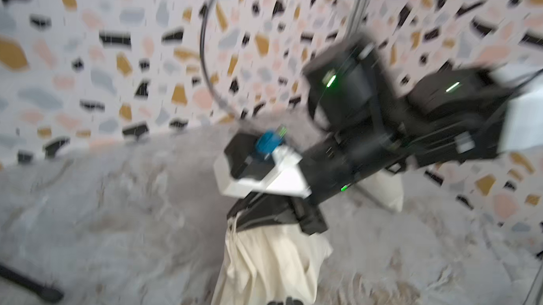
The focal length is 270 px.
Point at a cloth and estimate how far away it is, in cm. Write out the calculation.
Position in the image: (273, 257)
Endpoints: (222, 262), (317, 283)
Span in the image = √((317 − 222)² + (283 − 262)²) = 97 px
Real span ≈ 11.8 cm
Distance from the camera = focal length × real span ÷ span in the image = 270 × 11.8 ÷ 97 = 32.8 cm
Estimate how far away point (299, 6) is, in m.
0.704
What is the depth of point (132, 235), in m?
0.434
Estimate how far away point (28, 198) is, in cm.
44.0
